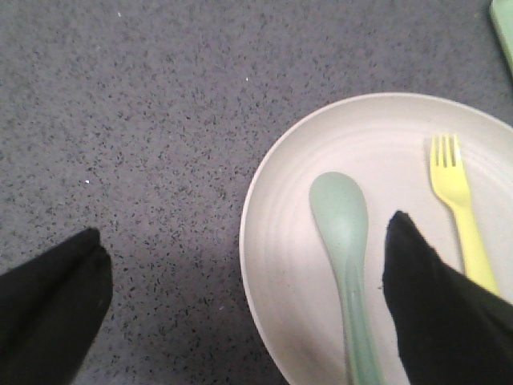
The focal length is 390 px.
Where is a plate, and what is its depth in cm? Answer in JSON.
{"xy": [371, 138], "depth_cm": 29.0}
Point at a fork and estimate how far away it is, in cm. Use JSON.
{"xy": [450, 184], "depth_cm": 27.6}
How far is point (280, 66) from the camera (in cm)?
33.0
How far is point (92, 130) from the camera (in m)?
0.29
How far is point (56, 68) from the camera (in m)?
0.32
